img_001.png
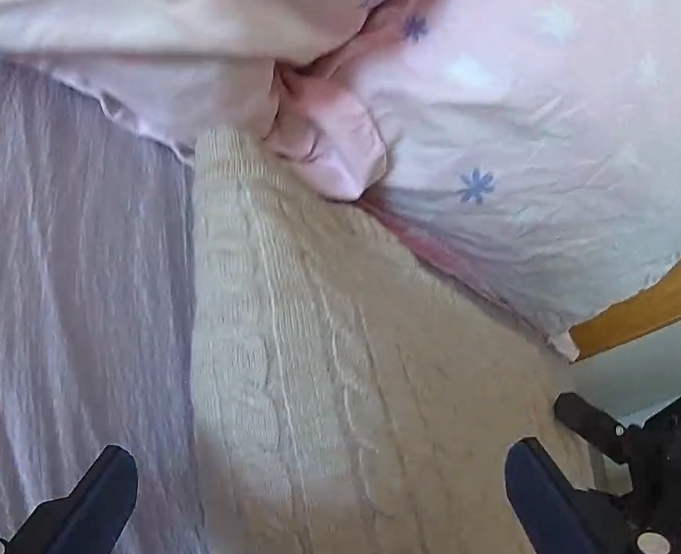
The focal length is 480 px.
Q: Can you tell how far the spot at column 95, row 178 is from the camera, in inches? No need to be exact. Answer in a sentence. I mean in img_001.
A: From where the picture was taken, the spot at column 95, row 178 is about 6 inches away.
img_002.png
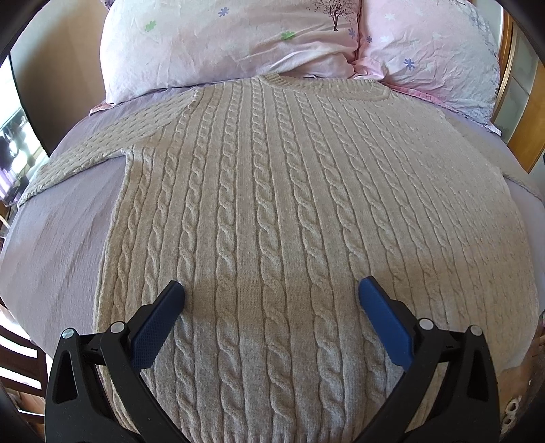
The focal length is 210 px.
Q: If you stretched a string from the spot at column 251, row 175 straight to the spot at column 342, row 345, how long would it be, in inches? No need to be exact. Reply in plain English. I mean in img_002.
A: Straight-line distance, the spot at column 251, row 175 to the spot at column 342, row 345: 5 inches.
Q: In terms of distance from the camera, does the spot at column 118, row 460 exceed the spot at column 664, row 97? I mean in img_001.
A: No.
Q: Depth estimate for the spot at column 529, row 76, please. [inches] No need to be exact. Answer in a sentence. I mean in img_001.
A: The spot at column 529, row 76 has a depth from the camera of 9 inches.
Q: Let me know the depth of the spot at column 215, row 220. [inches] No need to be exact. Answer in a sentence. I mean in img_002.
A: The spot at column 215, row 220 is at a depth of 5 inches.
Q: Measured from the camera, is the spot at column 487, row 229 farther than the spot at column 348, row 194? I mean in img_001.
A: Yes.
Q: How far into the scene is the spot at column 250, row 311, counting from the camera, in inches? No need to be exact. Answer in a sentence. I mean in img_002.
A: The spot at column 250, row 311 is at a depth of 4 inches.
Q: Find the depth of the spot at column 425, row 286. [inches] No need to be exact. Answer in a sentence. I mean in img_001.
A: From the look of it, the spot at column 425, row 286 is 12 inches from the camera.
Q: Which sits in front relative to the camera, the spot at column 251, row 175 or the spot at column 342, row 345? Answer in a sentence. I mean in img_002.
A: From the camera's viewpoint, the closer of the spot at column 251, row 175 and the spot at column 342, row 345 is the spot at column 342, row 345.
